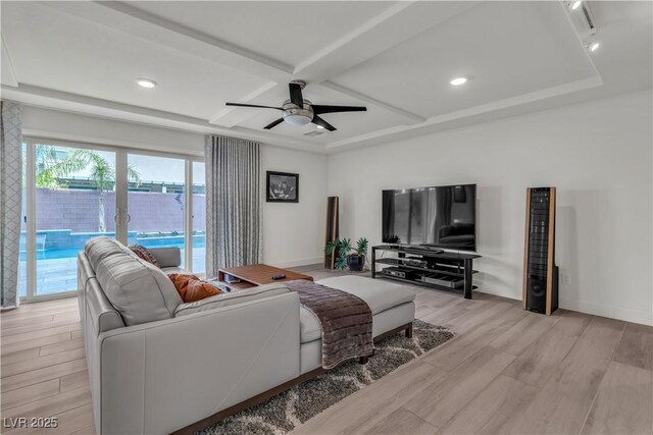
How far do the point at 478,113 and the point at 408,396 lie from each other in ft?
11.0

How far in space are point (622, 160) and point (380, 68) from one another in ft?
8.81

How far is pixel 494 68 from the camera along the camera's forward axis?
2828 mm

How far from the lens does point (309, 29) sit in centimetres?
221

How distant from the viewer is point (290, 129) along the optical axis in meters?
4.93

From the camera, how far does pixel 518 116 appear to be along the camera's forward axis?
391cm

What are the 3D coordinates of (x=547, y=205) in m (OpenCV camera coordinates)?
(2.42, -0.13, 3.42)

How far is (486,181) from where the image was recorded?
4.24 meters

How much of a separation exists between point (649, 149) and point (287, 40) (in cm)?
358

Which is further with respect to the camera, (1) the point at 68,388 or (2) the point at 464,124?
(2) the point at 464,124

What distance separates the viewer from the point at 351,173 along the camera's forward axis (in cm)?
618

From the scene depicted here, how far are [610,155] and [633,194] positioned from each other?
1.47ft

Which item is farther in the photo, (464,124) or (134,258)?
(464,124)

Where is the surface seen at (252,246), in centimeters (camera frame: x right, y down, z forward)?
(-129, 50, 546)

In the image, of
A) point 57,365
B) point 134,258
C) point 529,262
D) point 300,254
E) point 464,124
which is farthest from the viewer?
point 300,254

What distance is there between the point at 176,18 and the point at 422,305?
3.59 m

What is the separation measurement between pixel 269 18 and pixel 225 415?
242 centimetres

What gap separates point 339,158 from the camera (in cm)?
643

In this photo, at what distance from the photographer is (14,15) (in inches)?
82.0

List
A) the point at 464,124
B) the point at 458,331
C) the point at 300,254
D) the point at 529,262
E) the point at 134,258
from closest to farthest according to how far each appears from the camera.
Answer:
the point at 134,258 < the point at 458,331 < the point at 529,262 < the point at 464,124 < the point at 300,254

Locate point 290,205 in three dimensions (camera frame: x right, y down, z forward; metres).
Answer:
(-0.71, -0.24, 6.10)

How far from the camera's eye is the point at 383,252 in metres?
5.56

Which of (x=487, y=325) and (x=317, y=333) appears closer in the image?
(x=317, y=333)
